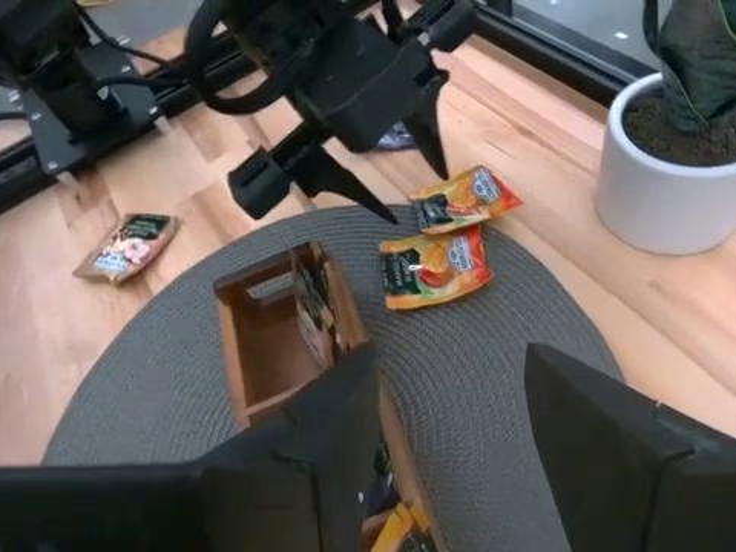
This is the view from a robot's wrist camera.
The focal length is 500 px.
Please tell me the depth of the spot at pixel (167, 124) as seen from the camera.

53.1 cm

Please tell me the depth of the spot at pixel (420, 423) as seen from the camera.

29.0 cm

Please tell me the depth of the spot at pixel (686, 131) as seen from the camera.

27.6 cm

Please tell me the depth of the spot at pixel (338, 511) as seen from the camera.

6.9 cm

